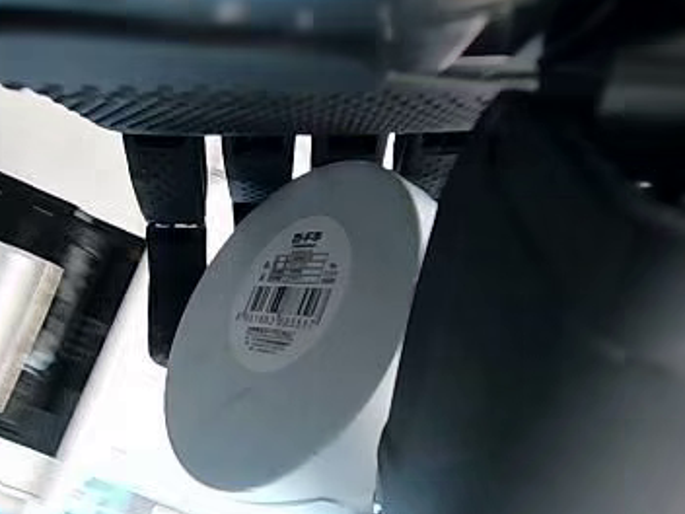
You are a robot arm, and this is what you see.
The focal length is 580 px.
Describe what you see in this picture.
A pale round object with a printed barcode sticker on its flat face sits near the dark, textured parts of a gripper.

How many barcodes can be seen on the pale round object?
There is one barcode.

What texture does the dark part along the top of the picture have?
small raised ridges

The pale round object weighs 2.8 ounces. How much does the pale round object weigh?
2.8 ounces

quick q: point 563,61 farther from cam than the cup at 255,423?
No

